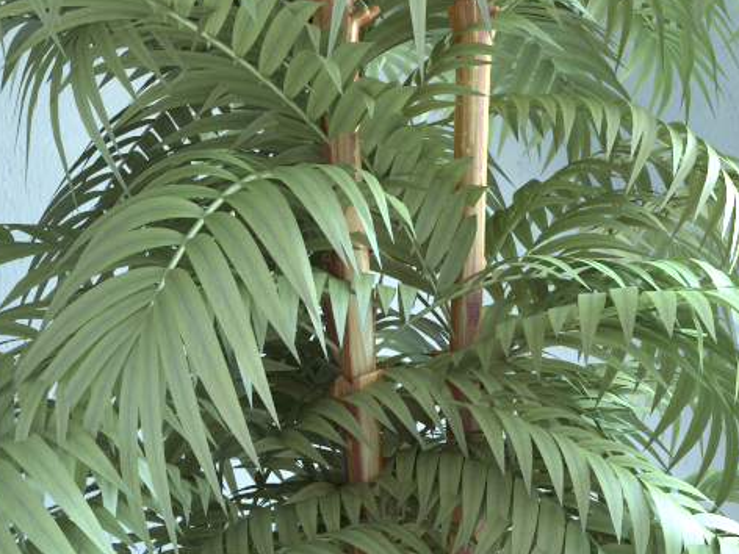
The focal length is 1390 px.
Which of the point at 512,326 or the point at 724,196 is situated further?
the point at 724,196

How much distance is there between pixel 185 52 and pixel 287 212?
146 mm

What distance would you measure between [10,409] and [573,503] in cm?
34

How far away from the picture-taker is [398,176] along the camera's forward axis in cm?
94

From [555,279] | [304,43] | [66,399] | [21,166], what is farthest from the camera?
[21,166]

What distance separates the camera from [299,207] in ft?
3.09

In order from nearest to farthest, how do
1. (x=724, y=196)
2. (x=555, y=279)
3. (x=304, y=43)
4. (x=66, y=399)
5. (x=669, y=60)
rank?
(x=66, y=399)
(x=304, y=43)
(x=555, y=279)
(x=724, y=196)
(x=669, y=60)

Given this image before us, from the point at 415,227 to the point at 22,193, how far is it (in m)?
1.11

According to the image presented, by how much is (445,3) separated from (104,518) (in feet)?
1.54

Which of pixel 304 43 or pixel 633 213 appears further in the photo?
pixel 633 213

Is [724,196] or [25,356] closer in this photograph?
[25,356]

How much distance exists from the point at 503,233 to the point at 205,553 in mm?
356

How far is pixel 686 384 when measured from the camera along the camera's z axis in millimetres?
1039

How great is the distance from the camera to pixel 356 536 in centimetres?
85

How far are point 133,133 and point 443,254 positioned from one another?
1145 millimetres

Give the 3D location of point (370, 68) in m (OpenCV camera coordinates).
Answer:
(0.00, -0.22, 1.43)

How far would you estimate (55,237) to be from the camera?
925 millimetres

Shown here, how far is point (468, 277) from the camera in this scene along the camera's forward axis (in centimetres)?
94

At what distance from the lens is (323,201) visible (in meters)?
0.77

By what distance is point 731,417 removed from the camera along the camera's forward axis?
0.99 m

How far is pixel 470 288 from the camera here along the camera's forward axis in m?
0.96

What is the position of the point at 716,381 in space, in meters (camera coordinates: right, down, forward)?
(0.24, 0.07, 0.94)

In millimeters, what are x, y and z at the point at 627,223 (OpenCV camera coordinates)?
(208, -44, 1112)
